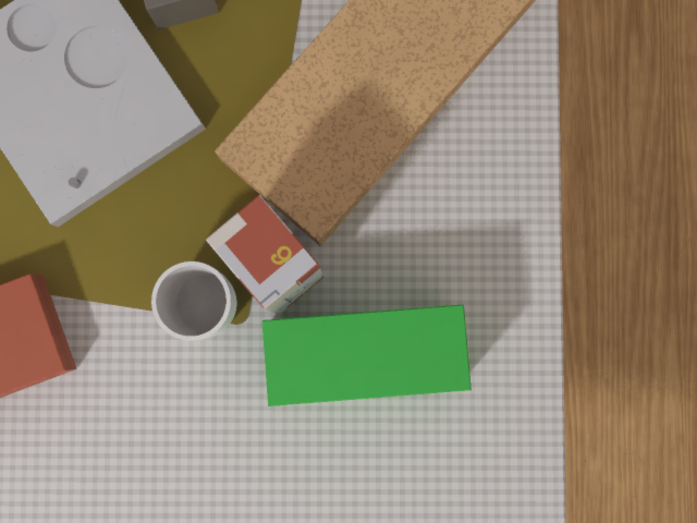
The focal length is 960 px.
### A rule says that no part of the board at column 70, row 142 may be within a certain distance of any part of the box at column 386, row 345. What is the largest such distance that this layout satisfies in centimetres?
14.0

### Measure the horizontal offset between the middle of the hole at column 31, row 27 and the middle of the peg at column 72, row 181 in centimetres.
11.5

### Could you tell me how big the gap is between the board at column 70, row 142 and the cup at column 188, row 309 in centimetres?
8.0

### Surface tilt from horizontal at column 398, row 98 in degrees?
0

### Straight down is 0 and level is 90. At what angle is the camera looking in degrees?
4

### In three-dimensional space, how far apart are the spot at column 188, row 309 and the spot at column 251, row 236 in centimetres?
14.3

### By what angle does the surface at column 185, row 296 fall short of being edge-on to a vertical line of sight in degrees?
89

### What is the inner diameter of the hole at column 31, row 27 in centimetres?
3.4

